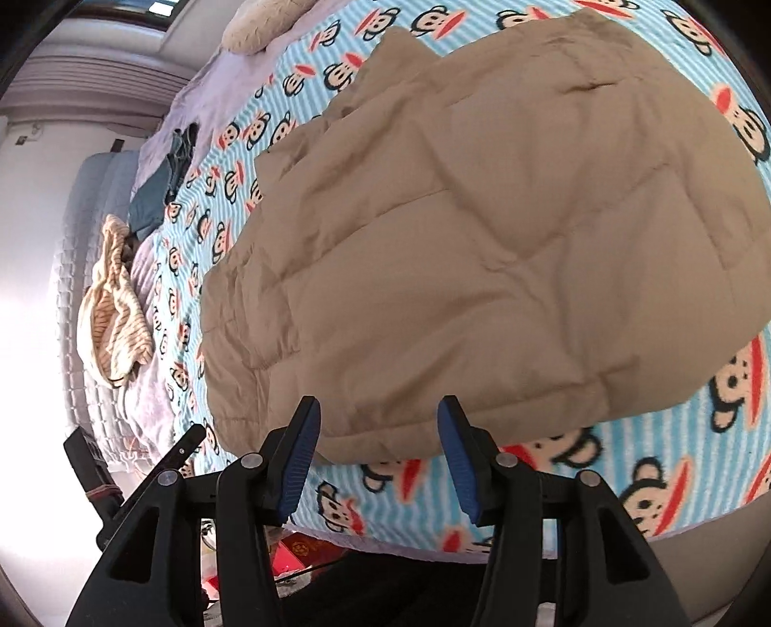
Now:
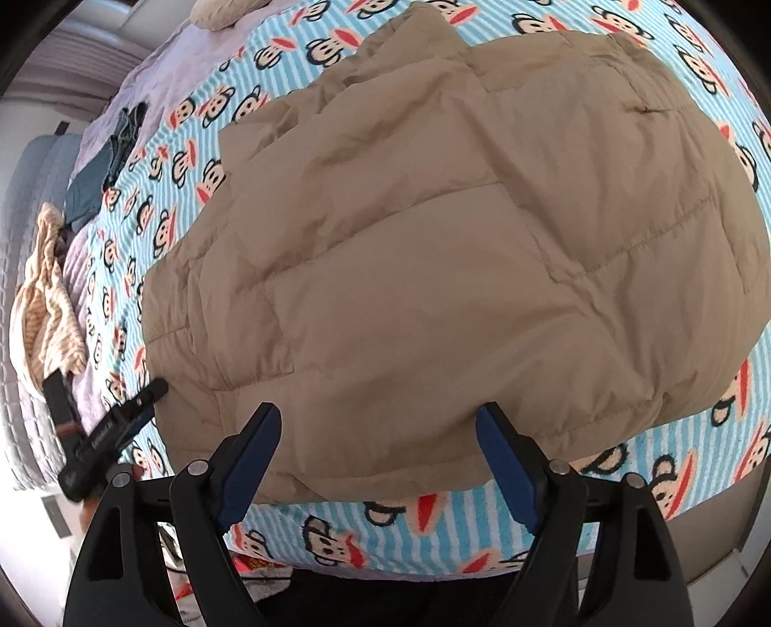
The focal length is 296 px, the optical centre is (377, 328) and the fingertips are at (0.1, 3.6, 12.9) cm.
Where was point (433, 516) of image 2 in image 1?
[414, 486]
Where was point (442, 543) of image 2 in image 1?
[421, 513]
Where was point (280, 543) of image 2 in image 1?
[300, 508]
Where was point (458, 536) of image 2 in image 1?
[433, 507]
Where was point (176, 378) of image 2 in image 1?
[224, 361]
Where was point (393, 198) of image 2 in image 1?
[362, 213]
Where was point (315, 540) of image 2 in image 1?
[326, 504]
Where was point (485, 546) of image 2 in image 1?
[455, 521]
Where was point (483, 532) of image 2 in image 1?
[454, 507]
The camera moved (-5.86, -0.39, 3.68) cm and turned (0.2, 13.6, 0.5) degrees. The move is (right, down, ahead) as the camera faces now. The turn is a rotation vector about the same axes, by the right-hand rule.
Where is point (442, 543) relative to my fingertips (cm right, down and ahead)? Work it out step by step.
In image 1: (421, 513)
Lens distortion: too large to triangulate
Depth ≈ 16.8 cm
Right of the camera ≈ 4.6 cm
Down from the camera ≈ 15.4 cm
Offset = (right, down, depth) − fingertips = (4.6, 15.4, 16.8) − (0.1, 3.6, 12.9) = (4.5, 11.8, 3.9) cm
Between the fingers? no
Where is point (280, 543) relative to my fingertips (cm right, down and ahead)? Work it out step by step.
In image 1: (300, 508)
Lens distortion: too large to triangulate
Depth ≈ 25.0 cm
Right of the camera ≈ -10.7 cm
Down from the camera ≈ 23.6 cm
Offset = (right, down, depth) − fingertips = (-10.7, 23.6, 25.0) − (0.1, 3.6, 12.9) = (-10.8, 20.0, 12.1) cm
Between the fingers? no
